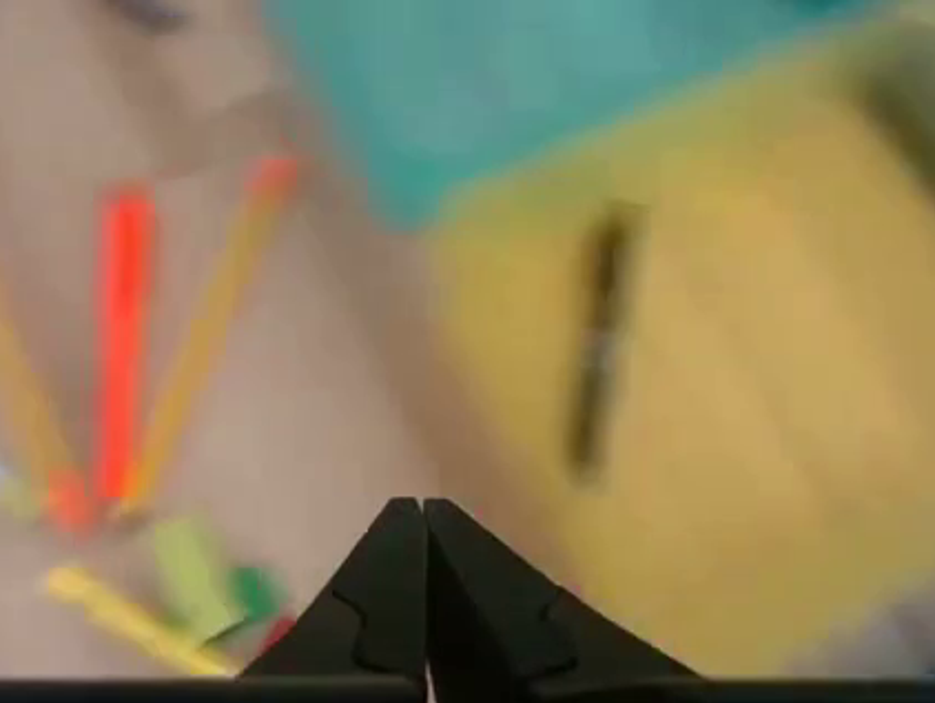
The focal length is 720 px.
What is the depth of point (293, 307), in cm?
31.2
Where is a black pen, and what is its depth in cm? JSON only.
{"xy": [612, 242], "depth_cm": 32.2}
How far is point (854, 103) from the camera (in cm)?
33.7
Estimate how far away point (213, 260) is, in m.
0.315
